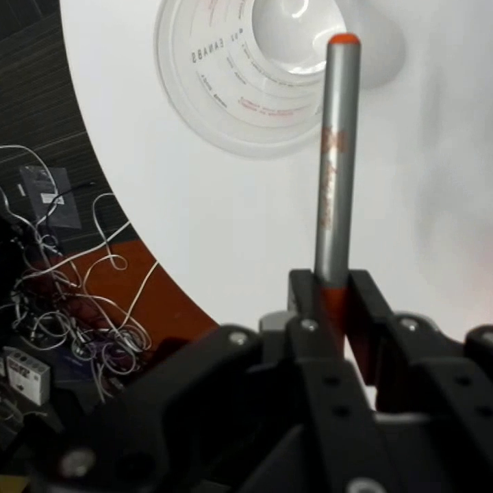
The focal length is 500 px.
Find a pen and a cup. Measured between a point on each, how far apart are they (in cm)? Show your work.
Pen: at (338, 163), depth ~ 15.6 cm
Cup: at (220, 88), depth ~ 27.7 cm
Gap in the image plane ~ 7.4 cm
Depth gap = 27.7 - 15.6 = 12.1 cm
Straight-line distance = sqrt(gap in the image plane**2 + depth gap**2) = sqrt(7.4**2 + 12.1**2) = 14.2 cm
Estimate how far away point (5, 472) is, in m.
3.156
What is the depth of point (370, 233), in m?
0.370
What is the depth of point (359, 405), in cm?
9.1
